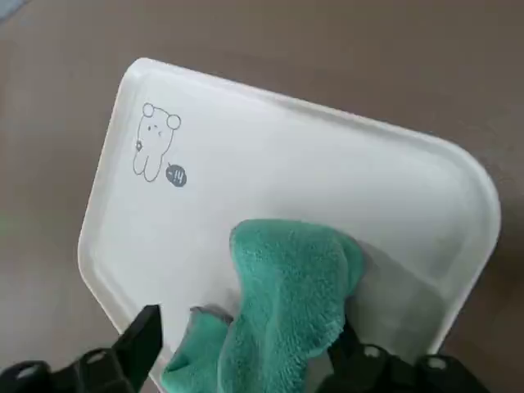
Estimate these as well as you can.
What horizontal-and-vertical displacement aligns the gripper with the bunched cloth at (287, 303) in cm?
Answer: right: 2 centimetres, then up: 1 centimetre
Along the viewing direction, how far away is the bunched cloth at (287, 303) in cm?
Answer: 13 centimetres
